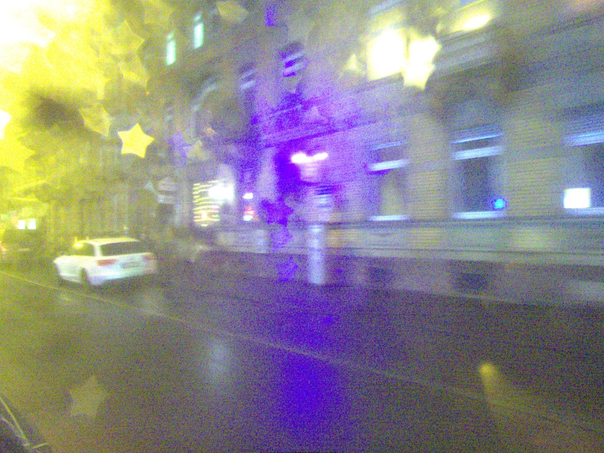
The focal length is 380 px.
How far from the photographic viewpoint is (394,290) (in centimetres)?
921

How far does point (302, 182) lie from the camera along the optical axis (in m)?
12.3

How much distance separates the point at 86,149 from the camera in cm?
2457

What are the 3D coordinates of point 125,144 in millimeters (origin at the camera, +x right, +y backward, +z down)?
(-9475, -20349, -4251)

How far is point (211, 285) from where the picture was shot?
1121cm

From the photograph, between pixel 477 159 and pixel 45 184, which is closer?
pixel 477 159

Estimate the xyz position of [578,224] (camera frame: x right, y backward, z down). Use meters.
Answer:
(5.14, -6.93, -0.03)

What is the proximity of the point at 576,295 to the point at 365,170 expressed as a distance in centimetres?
541

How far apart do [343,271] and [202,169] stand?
7895 millimetres

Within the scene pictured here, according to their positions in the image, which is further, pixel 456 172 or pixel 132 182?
pixel 132 182

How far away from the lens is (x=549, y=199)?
7247 millimetres

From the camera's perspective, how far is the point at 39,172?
30962 millimetres

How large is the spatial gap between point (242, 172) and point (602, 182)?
1051 centimetres

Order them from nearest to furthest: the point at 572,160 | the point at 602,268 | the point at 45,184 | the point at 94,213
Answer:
the point at 602,268 < the point at 572,160 < the point at 94,213 < the point at 45,184

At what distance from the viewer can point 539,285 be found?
7179 mm

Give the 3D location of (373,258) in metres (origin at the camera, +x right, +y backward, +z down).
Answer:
(1.88, -9.79, 0.80)

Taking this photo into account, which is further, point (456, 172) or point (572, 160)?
point (456, 172)

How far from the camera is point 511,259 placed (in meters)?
7.61

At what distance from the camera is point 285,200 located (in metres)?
12.6

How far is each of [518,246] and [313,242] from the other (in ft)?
17.8

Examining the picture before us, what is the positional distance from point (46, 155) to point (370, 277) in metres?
30.5

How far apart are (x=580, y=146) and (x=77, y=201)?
26946mm

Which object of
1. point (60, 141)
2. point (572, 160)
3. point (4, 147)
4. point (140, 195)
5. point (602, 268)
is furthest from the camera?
point (4, 147)
